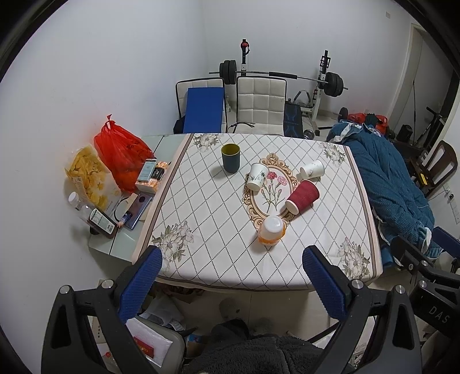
Prompt: Can you tell whether the dark green cup @ 231,157 is broader than 100 mm?
Response: No

Prompt: How far would I have to move to get from the phone @ 135,209 to the white floral cup @ 257,180 in a straight line? Report lengths in millimetres.
Response: 471 mm

Prompt: Camera distance of the snack bag @ 89,178? Report lengths in millimetres.
Response: 471 mm

Prompt: From where this photo was taken, how far away is the red ribbed cup @ 302,197? Report lengths in millimetres.
Response: 539 mm

